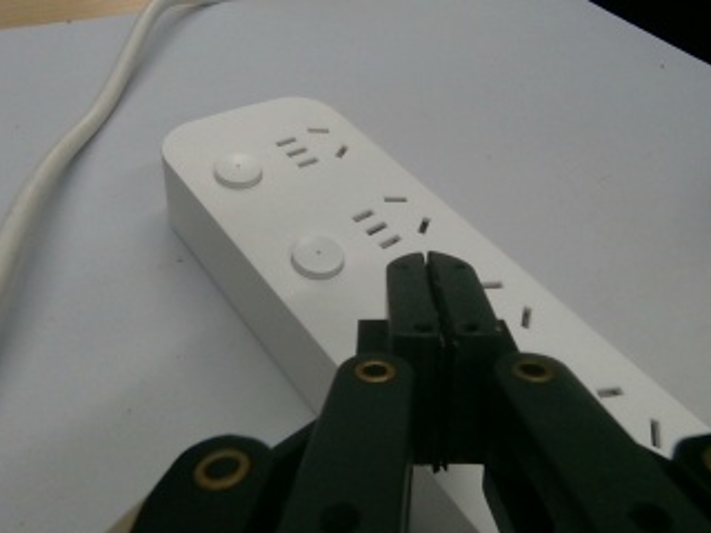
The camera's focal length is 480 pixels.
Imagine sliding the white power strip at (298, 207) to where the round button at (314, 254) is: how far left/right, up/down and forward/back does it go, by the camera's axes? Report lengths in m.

right 0.006 meters, down 0.014 meters, back 0.013 meters

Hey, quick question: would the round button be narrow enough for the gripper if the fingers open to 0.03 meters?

yes

